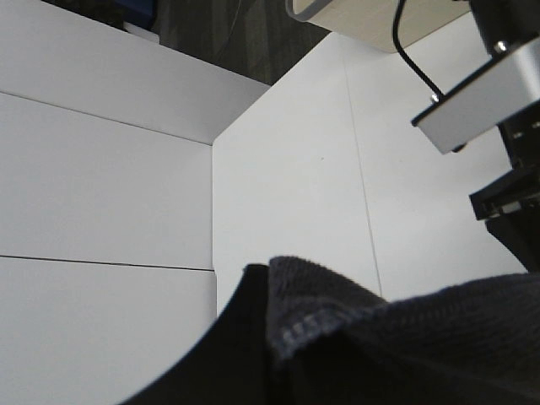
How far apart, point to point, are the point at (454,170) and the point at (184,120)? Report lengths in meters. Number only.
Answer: 0.85
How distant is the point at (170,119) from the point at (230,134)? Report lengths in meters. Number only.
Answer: 0.19
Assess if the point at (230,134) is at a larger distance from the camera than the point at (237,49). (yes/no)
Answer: no
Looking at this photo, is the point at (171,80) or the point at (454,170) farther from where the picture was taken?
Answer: point at (171,80)
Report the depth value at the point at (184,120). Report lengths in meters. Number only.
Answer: 1.25
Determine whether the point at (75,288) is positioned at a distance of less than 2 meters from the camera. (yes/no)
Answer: yes
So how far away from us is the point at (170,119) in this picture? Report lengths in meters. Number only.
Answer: 1.22
